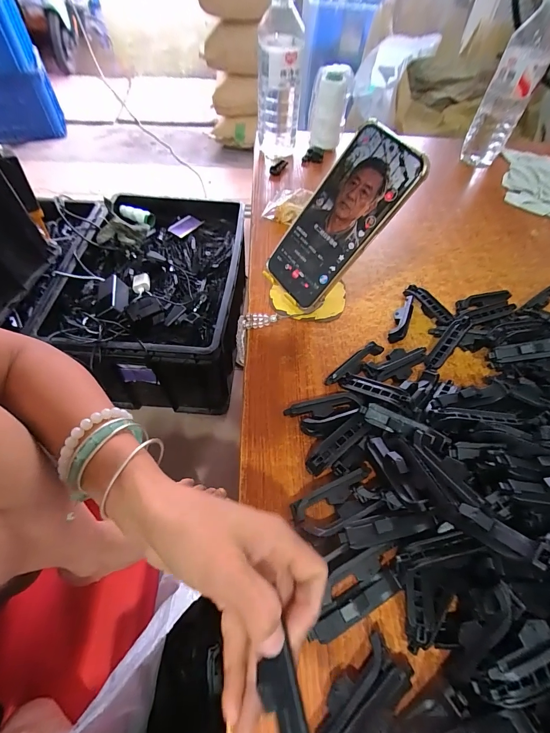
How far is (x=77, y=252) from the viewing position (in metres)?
0.901

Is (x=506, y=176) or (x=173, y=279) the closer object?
(x=506, y=176)

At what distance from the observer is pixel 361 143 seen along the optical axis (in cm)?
31.0

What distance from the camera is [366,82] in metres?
1.004

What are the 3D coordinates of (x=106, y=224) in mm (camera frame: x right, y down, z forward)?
(-472, -396, 928)

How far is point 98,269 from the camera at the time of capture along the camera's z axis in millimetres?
937

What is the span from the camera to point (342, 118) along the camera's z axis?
0.614m

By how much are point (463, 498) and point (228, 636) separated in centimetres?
17.2

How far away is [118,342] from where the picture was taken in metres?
0.705

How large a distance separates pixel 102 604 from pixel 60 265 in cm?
79.8

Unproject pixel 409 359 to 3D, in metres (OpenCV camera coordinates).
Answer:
(0.140, -0.007, 0.344)

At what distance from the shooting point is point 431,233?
498 millimetres

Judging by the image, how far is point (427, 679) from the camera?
214 millimetres

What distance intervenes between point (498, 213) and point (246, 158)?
5.387 feet

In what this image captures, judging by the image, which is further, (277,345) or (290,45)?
(290,45)

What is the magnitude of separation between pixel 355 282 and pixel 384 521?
297 millimetres

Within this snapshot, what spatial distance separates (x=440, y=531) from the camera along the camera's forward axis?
9.33 inches

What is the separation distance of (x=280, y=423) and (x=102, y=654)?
0.332 m

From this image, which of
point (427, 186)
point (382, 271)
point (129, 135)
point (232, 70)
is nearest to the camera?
point (382, 271)

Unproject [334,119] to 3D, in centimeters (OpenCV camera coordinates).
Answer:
(10.9, -45.1, 60.5)

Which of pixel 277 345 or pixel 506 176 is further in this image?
pixel 506 176

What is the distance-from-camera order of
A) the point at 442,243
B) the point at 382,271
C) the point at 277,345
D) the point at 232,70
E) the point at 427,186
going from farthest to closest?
1. the point at 232,70
2. the point at 427,186
3. the point at 442,243
4. the point at 382,271
5. the point at 277,345

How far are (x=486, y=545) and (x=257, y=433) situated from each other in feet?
0.608
